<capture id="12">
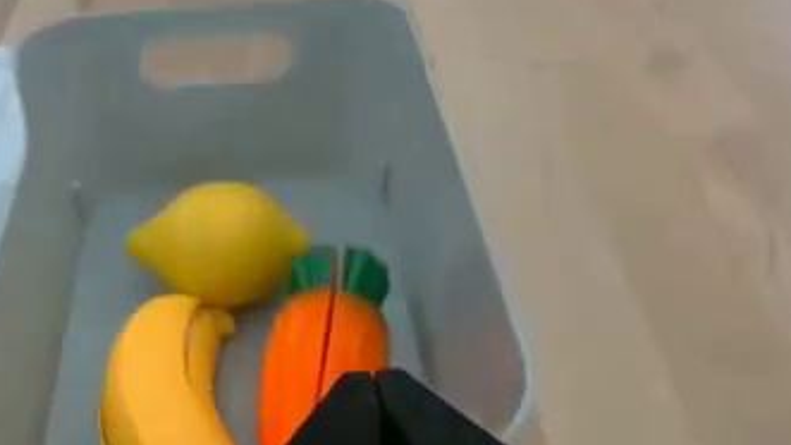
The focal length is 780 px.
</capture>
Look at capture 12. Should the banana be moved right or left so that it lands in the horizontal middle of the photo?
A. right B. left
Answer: A. right
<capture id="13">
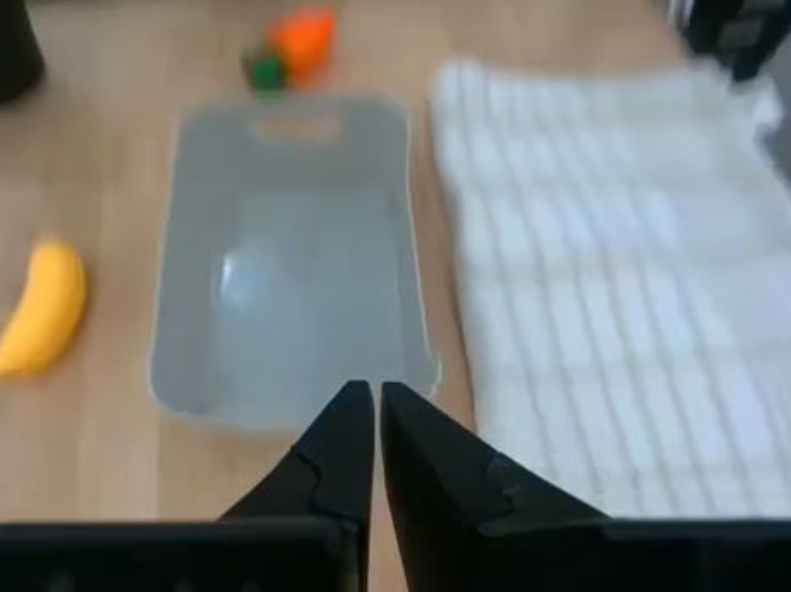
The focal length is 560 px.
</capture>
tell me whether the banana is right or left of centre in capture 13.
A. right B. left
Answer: B. left
